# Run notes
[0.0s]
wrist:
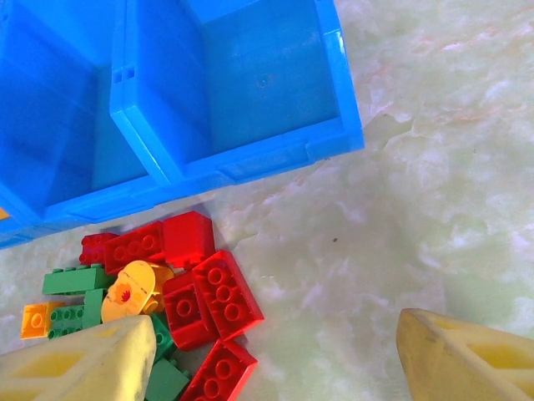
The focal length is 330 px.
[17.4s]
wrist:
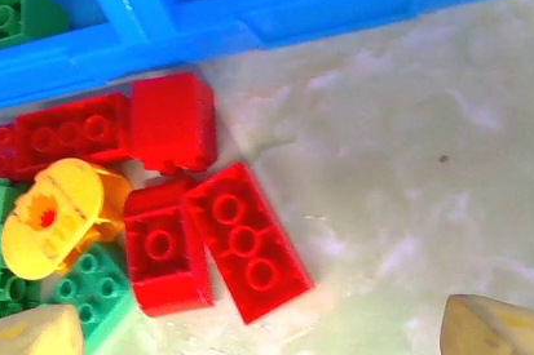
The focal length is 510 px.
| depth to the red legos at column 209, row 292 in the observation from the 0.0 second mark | 10 in. |
